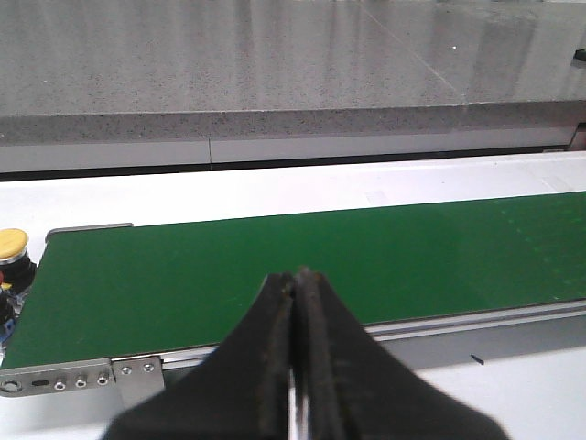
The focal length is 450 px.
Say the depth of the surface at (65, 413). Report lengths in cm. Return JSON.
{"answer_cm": 36.3}
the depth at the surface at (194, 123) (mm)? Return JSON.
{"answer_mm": 606}
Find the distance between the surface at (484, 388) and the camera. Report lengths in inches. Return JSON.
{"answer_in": 15.7}
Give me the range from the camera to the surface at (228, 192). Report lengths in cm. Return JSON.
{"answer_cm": 61.8}
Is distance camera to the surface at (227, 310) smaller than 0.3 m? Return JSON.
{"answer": false}
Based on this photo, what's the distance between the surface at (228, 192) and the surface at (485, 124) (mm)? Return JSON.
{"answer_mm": 395}
